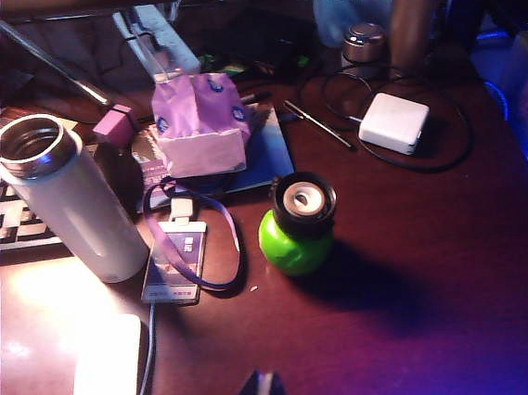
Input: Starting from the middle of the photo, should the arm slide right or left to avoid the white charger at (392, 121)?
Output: left
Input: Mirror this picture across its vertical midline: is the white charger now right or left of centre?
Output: left
